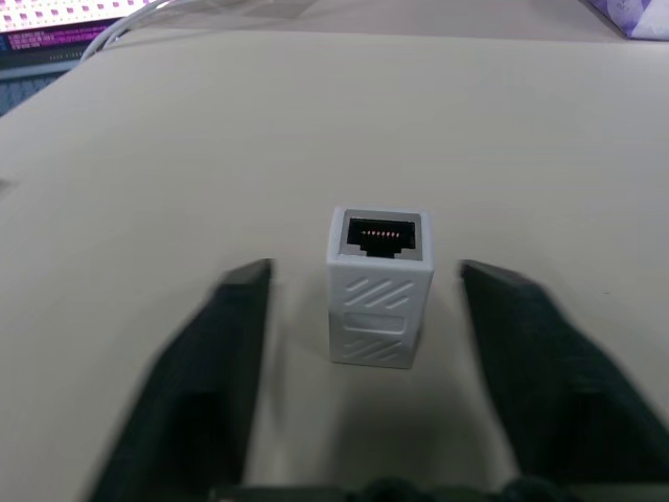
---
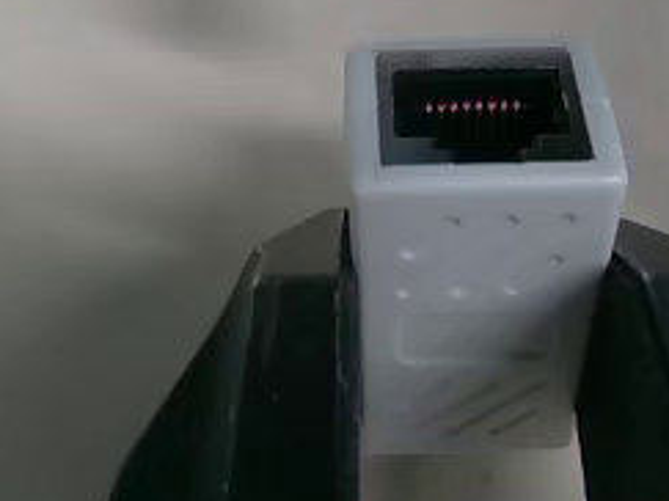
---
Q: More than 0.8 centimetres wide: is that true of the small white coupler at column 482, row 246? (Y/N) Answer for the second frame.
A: Y
